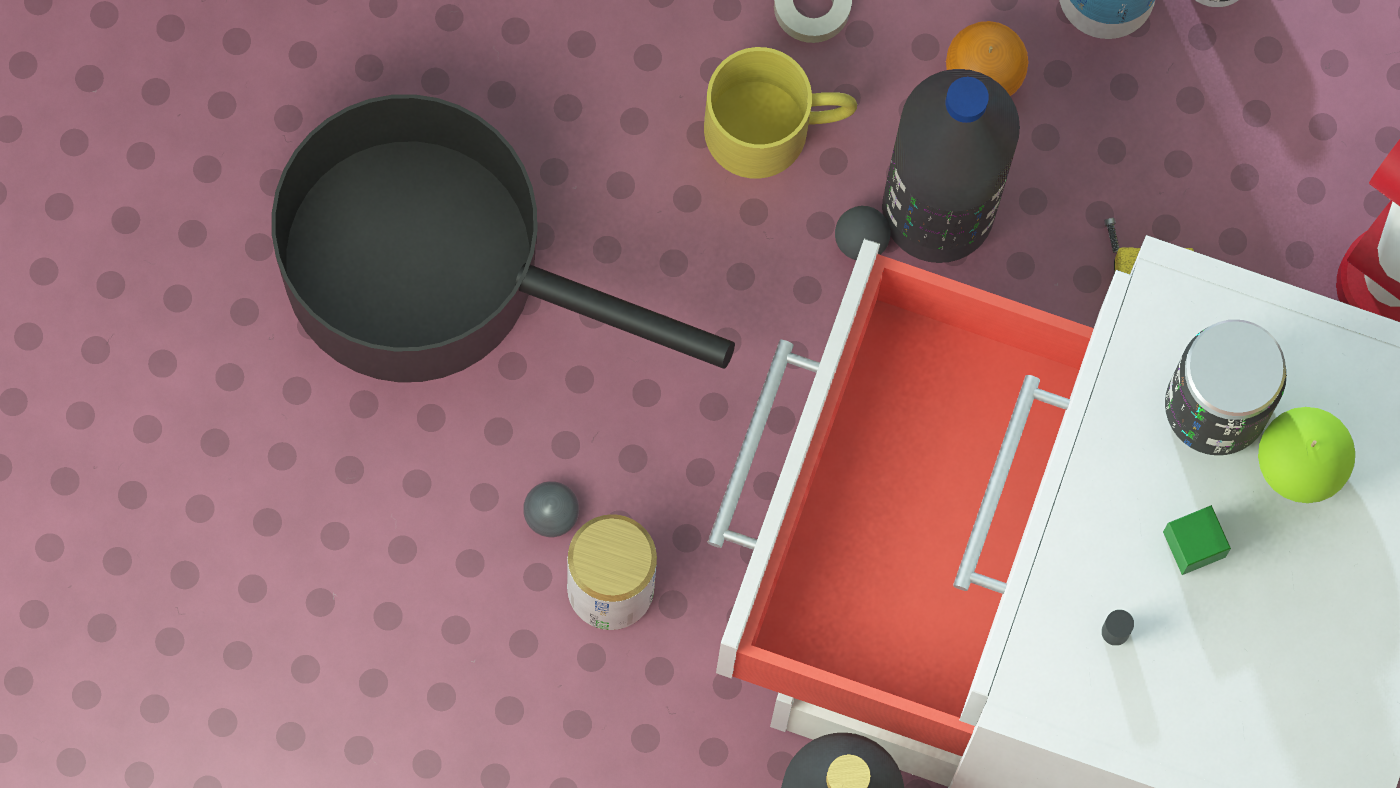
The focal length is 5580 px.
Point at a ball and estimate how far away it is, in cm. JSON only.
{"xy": [551, 509], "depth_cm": 421.7}
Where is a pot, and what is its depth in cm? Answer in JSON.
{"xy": [426, 244], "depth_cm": 430.0}
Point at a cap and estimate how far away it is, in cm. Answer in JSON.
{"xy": [1117, 627], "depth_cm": 377.1}
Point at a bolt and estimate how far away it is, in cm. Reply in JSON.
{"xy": [1112, 233], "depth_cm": 431.3}
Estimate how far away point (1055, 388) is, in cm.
412.6
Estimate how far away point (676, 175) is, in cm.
432.2
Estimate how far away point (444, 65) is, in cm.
433.7
